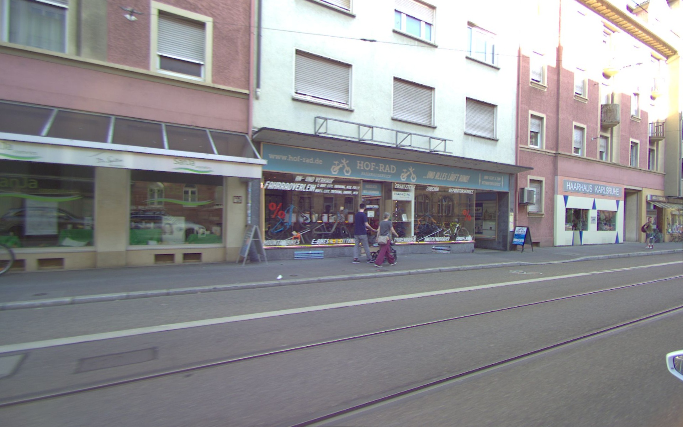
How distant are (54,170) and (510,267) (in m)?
17.4

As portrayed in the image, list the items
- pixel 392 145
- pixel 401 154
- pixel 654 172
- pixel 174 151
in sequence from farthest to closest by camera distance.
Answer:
pixel 654 172 > pixel 401 154 > pixel 392 145 > pixel 174 151

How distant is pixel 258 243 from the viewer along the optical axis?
10.1m

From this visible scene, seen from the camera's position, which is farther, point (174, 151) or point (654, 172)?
point (654, 172)

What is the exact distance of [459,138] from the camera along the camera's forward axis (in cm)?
1513

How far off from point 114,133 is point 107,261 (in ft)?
9.97

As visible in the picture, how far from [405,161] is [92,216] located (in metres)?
10.1

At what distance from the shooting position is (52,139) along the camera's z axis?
6.96 meters

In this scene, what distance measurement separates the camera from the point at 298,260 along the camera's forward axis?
34.1ft

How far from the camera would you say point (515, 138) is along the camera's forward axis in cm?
1710

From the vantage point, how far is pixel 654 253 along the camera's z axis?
16384mm

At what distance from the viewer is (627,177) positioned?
23724 mm

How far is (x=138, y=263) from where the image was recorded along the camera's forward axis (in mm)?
8986

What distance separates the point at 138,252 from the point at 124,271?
1132mm

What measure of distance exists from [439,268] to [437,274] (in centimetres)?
118

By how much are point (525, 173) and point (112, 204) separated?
1772cm

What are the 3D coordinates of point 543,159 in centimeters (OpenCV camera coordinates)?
(1064, -292, 1873)

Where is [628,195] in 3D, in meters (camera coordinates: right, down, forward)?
(20.09, -1.41, 24.73)

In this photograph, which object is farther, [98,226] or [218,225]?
[218,225]

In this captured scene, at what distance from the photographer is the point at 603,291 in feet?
24.0

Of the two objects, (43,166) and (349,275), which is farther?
(43,166)

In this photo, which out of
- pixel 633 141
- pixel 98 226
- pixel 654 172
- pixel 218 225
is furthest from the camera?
pixel 654 172

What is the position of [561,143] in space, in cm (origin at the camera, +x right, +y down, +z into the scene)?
(1199, -387, 1935)
